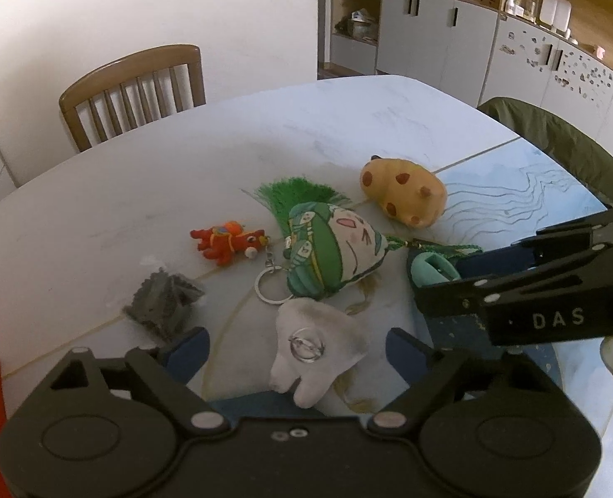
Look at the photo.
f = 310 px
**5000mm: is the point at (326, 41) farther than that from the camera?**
no

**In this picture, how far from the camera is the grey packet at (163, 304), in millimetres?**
around 165mm

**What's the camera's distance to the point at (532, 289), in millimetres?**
around 92mm

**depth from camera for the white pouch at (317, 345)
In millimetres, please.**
around 152mm

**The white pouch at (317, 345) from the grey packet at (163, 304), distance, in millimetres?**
around 91mm

